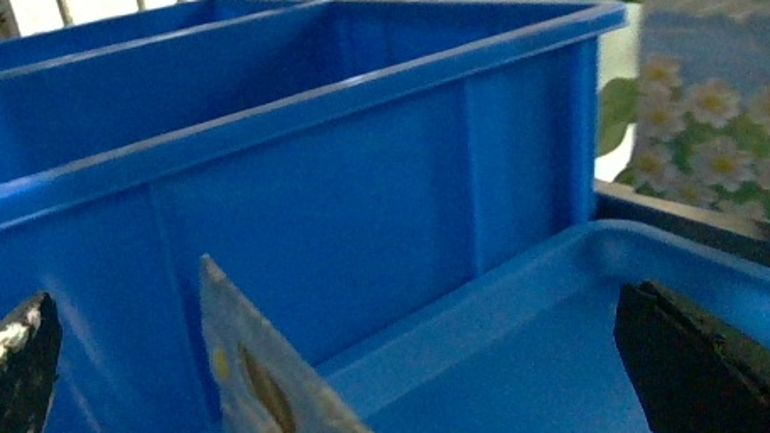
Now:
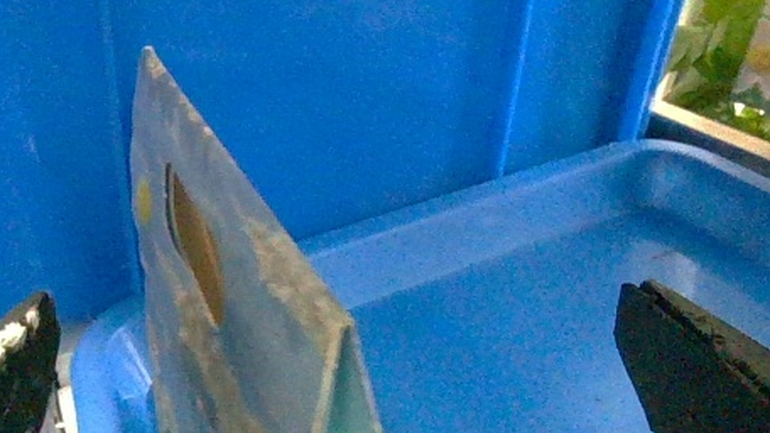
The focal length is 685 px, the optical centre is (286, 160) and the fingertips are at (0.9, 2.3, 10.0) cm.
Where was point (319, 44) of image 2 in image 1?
[322, 206]
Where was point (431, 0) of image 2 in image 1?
[399, 155]
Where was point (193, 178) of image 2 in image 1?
[264, 354]
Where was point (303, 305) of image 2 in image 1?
[346, 429]
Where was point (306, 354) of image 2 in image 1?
out of view
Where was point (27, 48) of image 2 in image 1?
[107, 265]
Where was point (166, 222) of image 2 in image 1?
[242, 380]
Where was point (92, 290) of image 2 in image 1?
[172, 430]
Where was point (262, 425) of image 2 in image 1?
out of view
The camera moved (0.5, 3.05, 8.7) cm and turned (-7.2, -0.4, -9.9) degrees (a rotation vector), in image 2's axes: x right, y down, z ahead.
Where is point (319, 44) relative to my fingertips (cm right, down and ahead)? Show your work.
Same point in image 1: (322, 206)
Lens distortion: small
With the camera's turn undone = (322, 206) rotated by (7.2, 0.4, 9.9) degrees = (326, 126)
Disparity in y = 126 − 44 = 82 px
Pixels from centre = 126 − 160 = -34 px
Depth = (focal length × move down − pixels from centre × move ahead) ÷ disparity = (685 × 3.05 − (-34) × 8.7) ÷ 82 = (2089.25 − (-295.8)) ÷ 82 = 2385.05 ÷ 82 = 29.1 cm
Right of the camera = (x − centre x) × depth ÷ focal length = (319 − 286) × 29.1 ÷ 685 = 1.4 cm
Down from the camera = (y − centre y) × depth ÷ focal length = (44 − 160) × 29.1 ÷ 685 = -4.9 cm
From the fingertips = (right, down, depth) − fingertips = (1.4, -4.9, 29.1) − (0.9, 2.3, 10.0) = (0.5, -7.2, 19.1) cm
Would closing now pinch that exact spot? no
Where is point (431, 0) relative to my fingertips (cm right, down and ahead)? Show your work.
Same point in image 1: (399, 155)
Lens distortion: small
With the camera's turn undone = (399, 155) rotated by (7.2, 0.4, 9.9) degrees = (411, 89)
Disparity in y = 89 − 0 = 89 px
Pixels from centre = 89 − 160 = -71 px
Depth = (focal length × move down − pixels from centre × move ahead) ÷ disparity = (685 × 3.05 − (-71) × 8.7) ÷ 89 = (2089.25 − (-617.7)) ÷ 89 = 2706.95 ÷ 89 = 30.4 cm
Right of the camera = (x − centre x) × depth ÷ focal length = (431 − 286) × 30.4 ÷ 685 = 6.4 cm
Down from the camera = (y − centre y) × depth ÷ focal length = (0 − 160) × 30.4 ÷ 685 = -7.1 cm
From the fingertips = (right, down, depth) − fingertips = (6.4, -7.1, 30.4) − (0.9, 2.3, 10.0) = (5.5, -9.4, 20.4) cm
Would closing now pinch that exact spot? no
